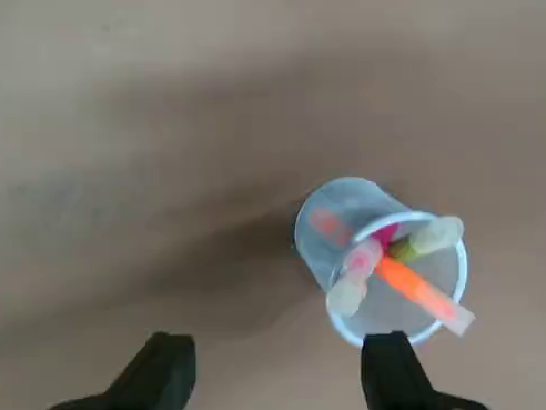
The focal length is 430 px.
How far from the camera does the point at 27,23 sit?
25.6 centimetres

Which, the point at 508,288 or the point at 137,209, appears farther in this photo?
the point at 508,288

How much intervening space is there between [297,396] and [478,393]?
19.7cm

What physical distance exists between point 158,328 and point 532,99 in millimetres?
347

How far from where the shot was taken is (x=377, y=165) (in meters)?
0.324

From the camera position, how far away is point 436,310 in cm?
25.2

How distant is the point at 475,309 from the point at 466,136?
167 millimetres

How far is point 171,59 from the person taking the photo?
276mm

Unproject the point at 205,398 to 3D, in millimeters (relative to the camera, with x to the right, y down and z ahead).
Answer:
(-55, 159, 356)

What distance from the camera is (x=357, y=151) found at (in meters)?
0.318

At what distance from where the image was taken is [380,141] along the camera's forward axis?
31.9 centimetres

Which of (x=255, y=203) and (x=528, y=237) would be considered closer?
(x=255, y=203)

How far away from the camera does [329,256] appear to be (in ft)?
0.844

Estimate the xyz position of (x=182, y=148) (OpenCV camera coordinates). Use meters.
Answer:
(-0.060, -0.038, 0.293)

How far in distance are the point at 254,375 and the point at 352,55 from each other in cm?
26.4

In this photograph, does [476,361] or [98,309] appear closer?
[98,309]

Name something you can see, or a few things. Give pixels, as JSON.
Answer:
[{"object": "clear cup", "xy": [381, 259]}]

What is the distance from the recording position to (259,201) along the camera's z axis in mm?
315
